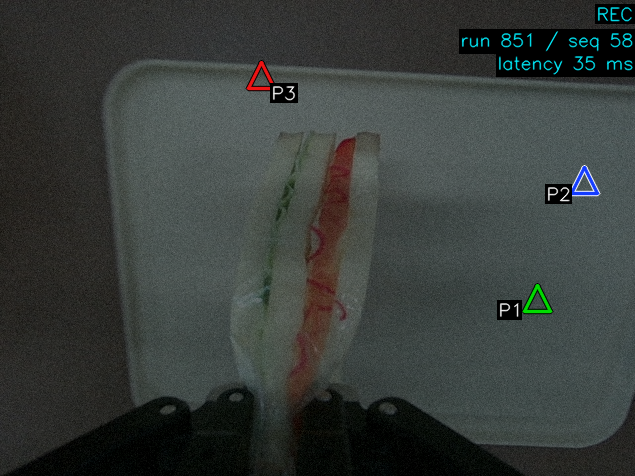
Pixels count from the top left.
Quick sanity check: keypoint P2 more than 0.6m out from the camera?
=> No.
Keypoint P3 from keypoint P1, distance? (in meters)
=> Around 0.245m.
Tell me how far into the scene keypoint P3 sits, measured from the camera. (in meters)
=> Around 0.239m.
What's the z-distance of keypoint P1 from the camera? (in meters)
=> Around 0.277m.
